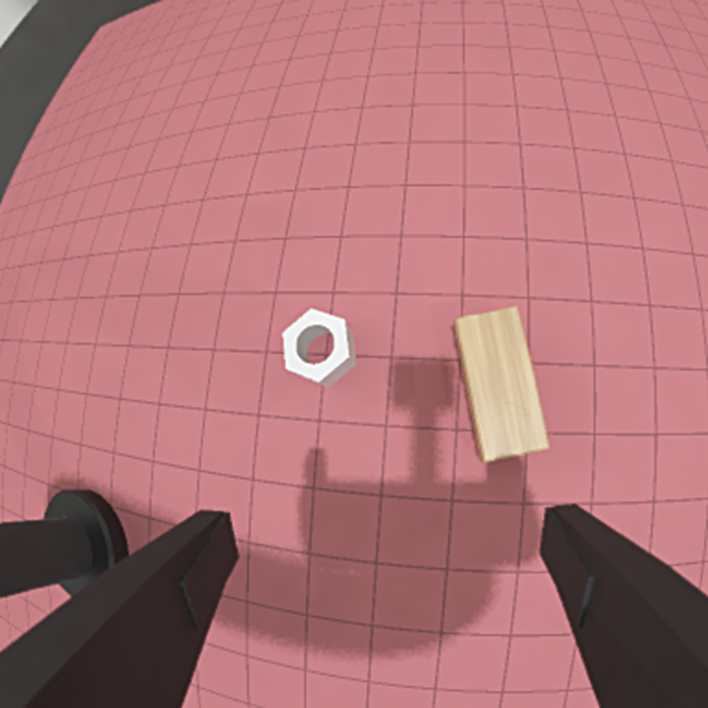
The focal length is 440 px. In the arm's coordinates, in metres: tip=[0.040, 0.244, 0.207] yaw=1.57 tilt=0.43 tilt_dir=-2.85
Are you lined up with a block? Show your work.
Block: at (500, 384)
Where the gripper would land: (424, 497)
Error right in the image ≈ 0.043 m
Error up in the image ≈ 0.058 m
Image right, in the arm's axes = (cos(yaw), sin(yaw)) = (cos(1.57), sin(1.57)) = (0.001, 1.000)
Image up, in the arm's axes = (-sin(yaw), cos(yaw)) = (-1.000, 0.001)
Move = error right × image right + error up × image up = 0.043 × (0.001, 1.000) + 0.058 × (-1.000, 0.001) = (-0.058, 0.043) m
Target = tip + move = (0.040, 0.244) + (-0.058, 0.043) = (-0.018, 0.287) m
Distance to move = √((-0.058)² + 0.043²) = 0.072 m
Lined up (within 0.02 m)? 0.072 ≥ 0.02, so no
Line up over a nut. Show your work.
Nut: at (306, 336)
Where the gripper would land: (424, 497)
Error right in the image ≈ -0.069 m
Error up in the image ≈ 0.097 m
Image right, in the arm's axes = (cos(yaw), sin(yaw)) = (cos(1.57), sin(1.57)) = (0.001, 1.000)
Image up, in the arm's axes = (-sin(yaw), cos(yaw)) = (-1.000, 0.001)
Move = error right × image right + error up × image up = -0.069 × (0.001, 1.000) + 0.097 × (-1.000, 0.001) = (-0.097, -0.069) m
Target = tip + move = (0.040, 0.244) + (-0.097, -0.069) = (-0.057, 0.175) m
Distance to move = √((-0.097)² + (-0.069)²) = 0.119 m
Lined up before moving (within 0.02 m)? 0.119 ≥ 0.02, so no
